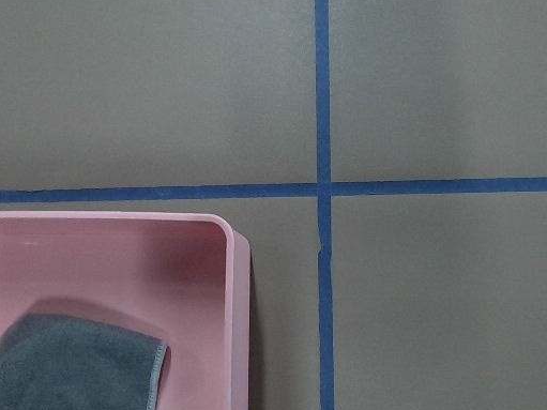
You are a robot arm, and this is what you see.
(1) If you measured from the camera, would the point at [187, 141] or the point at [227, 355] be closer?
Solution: point at [227, 355]
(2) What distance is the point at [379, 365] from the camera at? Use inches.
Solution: 14.1
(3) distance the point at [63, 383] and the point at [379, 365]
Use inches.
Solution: 8.9
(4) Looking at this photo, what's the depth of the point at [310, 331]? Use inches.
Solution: 14.4
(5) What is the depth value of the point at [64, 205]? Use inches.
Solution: 15.6
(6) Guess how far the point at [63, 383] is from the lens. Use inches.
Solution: 14.0
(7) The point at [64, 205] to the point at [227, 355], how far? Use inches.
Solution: 8.0
